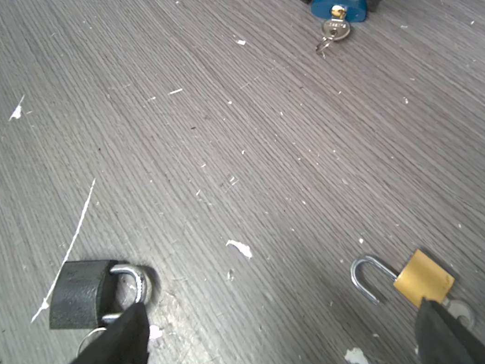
Which side of the brass padlock @ <423, 276>, right or left in the camera view, faces away from the key @ <335, 28>?
Right.
An instruction says 'move ___ from the brass padlock @ <423, 276> to reach the key @ <335, 28>' in the camera's view. Which word would make it wrong, left or right?
Right.
Imagine walking toward the camera from a point far beyond both objects along its line of sight. Which would you reach first, the key @ <335, 28> or the brass padlock @ <423, 276>?
The key.
A helper must lay a rope straight from the camera to one object. Which requires the longest rope, the key @ <335, 28> or the brass padlock @ <423, 276>?
The key.
To move the dark grey padlock @ <77, 294> away from the middle of the image, do I slide it right or left?
Left.
If the gripper ignored the item closer to the image's bottom edge, which of the brass padlock @ <423, 276> or the key @ <335, 28> would it pick?
The key.
